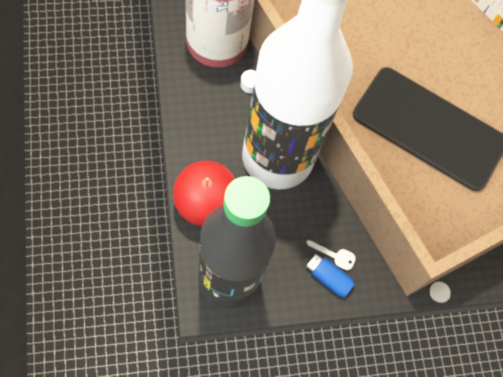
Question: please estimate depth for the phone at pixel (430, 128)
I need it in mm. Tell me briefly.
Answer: I'd estimate 740 millimeters.

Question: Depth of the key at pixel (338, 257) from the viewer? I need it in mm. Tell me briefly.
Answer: Around 688 millimeters.

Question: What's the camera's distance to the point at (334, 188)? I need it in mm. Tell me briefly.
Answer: 718 millimeters, roughly.

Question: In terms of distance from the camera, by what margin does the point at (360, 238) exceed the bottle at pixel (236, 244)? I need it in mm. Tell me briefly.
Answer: The point at (360, 238) is 194 millimeters farther back.

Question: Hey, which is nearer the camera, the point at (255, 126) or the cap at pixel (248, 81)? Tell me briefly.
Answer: It's the point at (255, 126).

